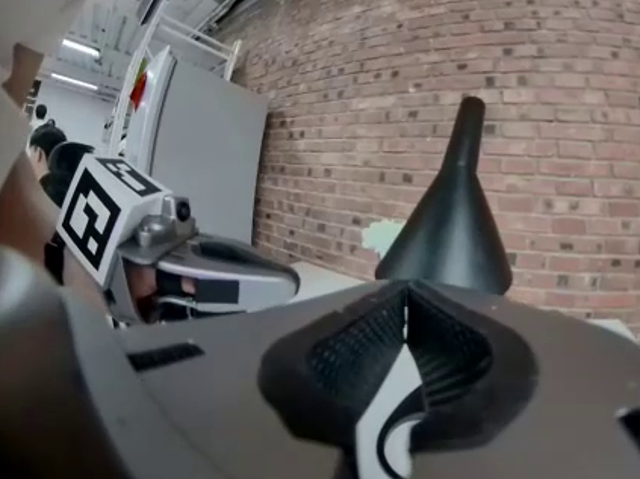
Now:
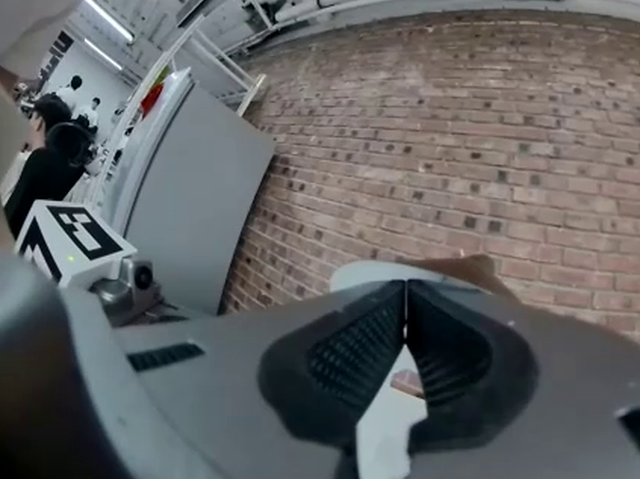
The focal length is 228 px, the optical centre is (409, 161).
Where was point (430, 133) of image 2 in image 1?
[414, 54]
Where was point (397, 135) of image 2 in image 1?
[382, 62]
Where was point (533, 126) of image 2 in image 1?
[514, 30]
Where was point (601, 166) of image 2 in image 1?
[586, 61]
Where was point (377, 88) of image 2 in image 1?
[354, 23]
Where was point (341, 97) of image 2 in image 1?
[320, 40]
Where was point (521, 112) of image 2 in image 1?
[500, 19]
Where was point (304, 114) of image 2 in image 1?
[288, 66]
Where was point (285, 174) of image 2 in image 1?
[283, 127]
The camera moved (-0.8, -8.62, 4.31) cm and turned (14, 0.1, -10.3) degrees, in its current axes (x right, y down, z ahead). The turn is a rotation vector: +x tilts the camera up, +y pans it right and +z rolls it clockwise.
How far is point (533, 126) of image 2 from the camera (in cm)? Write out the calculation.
Same point in image 1: (514, 30)
Lens distortion: too large to triangulate
Depth ≈ 79.5 cm
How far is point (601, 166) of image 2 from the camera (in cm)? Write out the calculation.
Same point in image 1: (586, 61)
Lens distortion: too large to triangulate
Depth ≈ 65.5 cm
